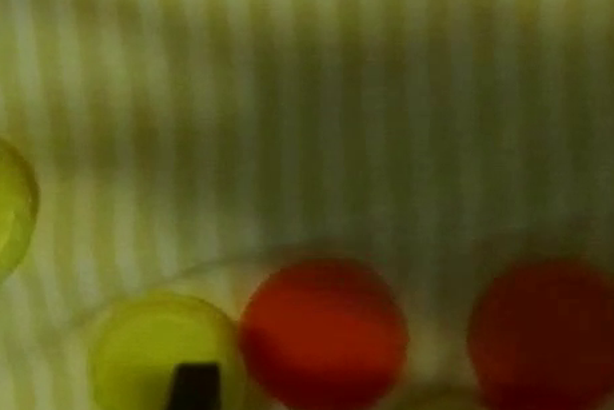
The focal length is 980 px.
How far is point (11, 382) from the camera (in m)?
0.199
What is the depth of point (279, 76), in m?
0.182
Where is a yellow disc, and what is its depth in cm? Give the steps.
Pixel: (140, 354)
Edges: (90, 382), (236, 346)
Size in pixels = √((236 − 90)² + (382 − 346)²) = 150 px
Real size ≈ 3.1 cm
Depth = focal length × real size ÷ size in pixels = 980 × 3.1 ÷ 150 = 20.3 cm
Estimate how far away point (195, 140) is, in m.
0.185
